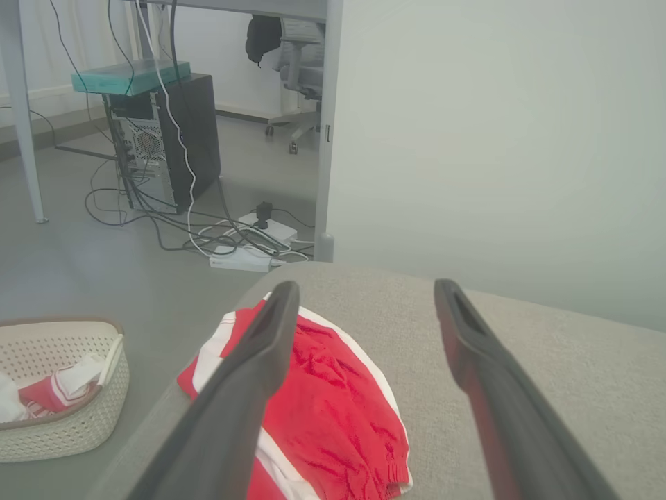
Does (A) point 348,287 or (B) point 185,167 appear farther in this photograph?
(B) point 185,167

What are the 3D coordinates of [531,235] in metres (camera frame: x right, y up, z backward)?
(0.442, 0.034, -0.708)

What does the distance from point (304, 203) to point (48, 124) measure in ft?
4.431

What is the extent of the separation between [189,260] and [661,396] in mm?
1276

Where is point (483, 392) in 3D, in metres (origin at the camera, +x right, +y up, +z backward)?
(0.031, -0.030, -0.066)

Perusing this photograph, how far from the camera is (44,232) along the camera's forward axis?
1328 millimetres

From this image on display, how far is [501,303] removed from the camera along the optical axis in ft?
1.562

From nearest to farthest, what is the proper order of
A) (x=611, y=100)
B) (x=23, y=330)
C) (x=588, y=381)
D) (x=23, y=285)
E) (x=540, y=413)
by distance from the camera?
1. (x=540, y=413)
2. (x=588, y=381)
3. (x=611, y=100)
4. (x=23, y=330)
5. (x=23, y=285)

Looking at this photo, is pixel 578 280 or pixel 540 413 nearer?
pixel 540 413

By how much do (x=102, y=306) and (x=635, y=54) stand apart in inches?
53.34

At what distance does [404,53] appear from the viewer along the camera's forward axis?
62.6cm

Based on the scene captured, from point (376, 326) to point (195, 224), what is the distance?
1.202 meters

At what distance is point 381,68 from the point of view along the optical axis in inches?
25.75

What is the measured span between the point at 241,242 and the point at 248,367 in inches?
51.56

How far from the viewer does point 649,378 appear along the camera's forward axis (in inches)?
14.01

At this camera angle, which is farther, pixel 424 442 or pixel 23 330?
pixel 23 330

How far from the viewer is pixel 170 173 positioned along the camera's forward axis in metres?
1.273

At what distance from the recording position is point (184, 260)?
1.245 m

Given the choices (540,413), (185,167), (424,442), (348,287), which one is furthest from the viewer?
(185,167)

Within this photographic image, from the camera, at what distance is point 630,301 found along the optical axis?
69.9cm

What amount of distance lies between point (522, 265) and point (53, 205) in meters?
1.777

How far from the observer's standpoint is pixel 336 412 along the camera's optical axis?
11.30 inches

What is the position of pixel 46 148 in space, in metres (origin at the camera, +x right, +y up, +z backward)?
(-1.441, 0.512, -1.833)
